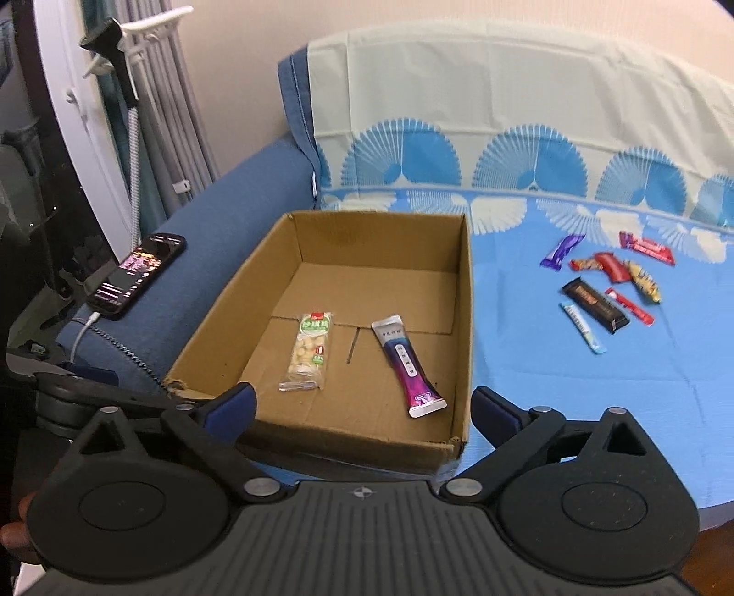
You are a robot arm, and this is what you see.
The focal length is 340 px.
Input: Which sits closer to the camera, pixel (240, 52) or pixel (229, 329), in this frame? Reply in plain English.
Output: Going with pixel (229, 329).
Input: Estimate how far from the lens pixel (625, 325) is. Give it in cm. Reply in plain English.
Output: The depth is 42.3 centimetres.
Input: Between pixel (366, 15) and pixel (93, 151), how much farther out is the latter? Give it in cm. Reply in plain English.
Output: Pixel (93, 151) is farther by 14.3 centimetres.
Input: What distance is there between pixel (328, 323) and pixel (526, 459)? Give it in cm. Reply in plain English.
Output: It comes to 38.9 centimetres.
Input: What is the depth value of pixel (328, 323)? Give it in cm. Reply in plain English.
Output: Its depth is about 44.4 centimetres.
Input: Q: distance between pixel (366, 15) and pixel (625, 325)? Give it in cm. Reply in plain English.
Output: I get 89.1 centimetres.
